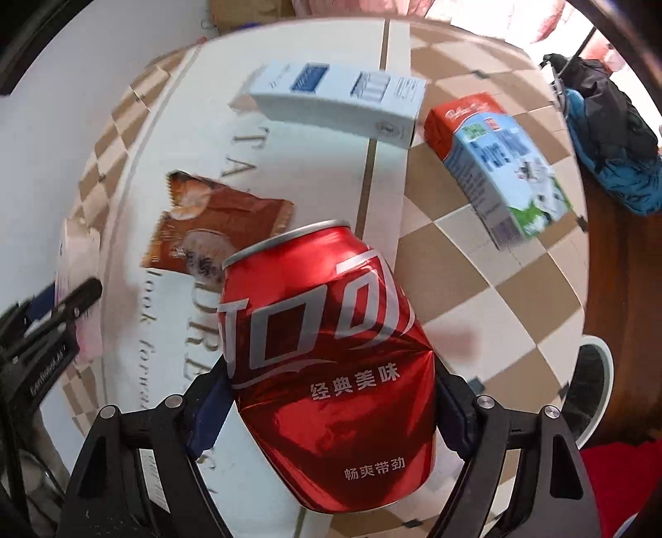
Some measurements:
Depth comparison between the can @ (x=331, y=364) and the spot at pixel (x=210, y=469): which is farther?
The spot at pixel (x=210, y=469).
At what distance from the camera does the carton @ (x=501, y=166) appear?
10.0 centimeters.
